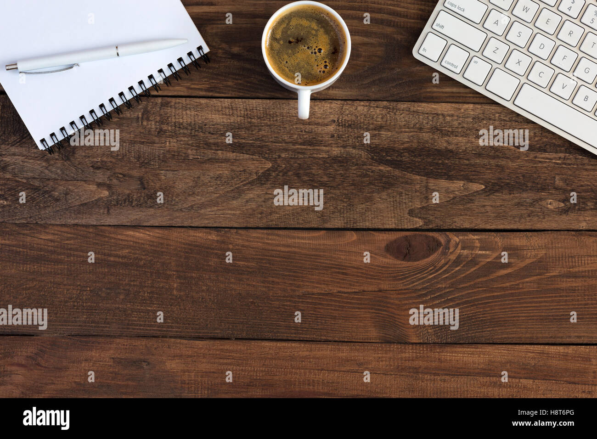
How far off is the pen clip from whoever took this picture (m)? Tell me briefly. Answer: 0.371 m, roughly.
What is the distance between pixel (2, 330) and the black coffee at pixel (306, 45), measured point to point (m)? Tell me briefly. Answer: I get 0.316 m.
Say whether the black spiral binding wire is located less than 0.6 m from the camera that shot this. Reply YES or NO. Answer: YES
